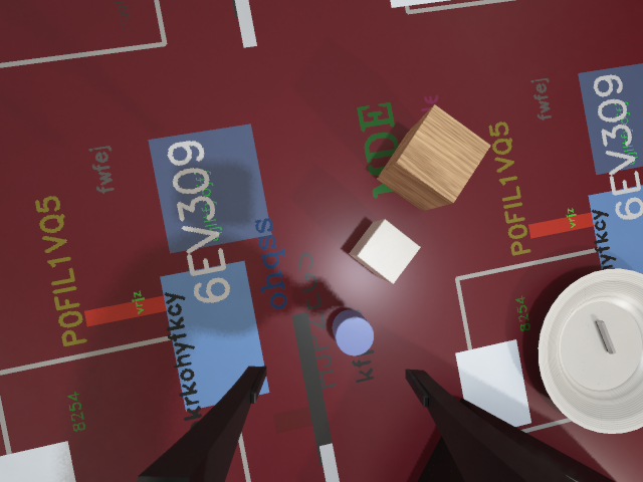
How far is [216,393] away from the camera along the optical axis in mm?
225

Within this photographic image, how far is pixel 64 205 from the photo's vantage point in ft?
0.71

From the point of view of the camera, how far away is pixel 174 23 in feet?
0.73

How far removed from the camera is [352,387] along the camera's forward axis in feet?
0.76

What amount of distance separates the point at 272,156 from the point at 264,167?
0.01 metres

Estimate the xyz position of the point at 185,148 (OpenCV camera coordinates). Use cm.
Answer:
(-11.3, -7.7, 22.4)

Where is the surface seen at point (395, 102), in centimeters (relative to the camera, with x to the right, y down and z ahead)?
(6.5, -12.1, 23.6)

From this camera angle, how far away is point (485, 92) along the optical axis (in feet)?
0.80

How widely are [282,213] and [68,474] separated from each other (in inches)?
10.62

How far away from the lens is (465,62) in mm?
241

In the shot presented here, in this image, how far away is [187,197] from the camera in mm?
224

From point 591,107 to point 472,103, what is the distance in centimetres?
11.4

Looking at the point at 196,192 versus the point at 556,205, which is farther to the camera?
the point at 556,205

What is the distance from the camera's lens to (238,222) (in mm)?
226

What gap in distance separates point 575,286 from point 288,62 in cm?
31.1

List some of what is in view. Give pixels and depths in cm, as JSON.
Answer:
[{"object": "cylinder", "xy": [353, 332], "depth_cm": 20.9}, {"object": "cube", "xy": [434, 161], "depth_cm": 18.7}, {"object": "block", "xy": [385, 250], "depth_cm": 20.0}, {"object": "plate", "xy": [585, 357], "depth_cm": 24.4}]

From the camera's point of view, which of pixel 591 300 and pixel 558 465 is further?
pixel 591 300
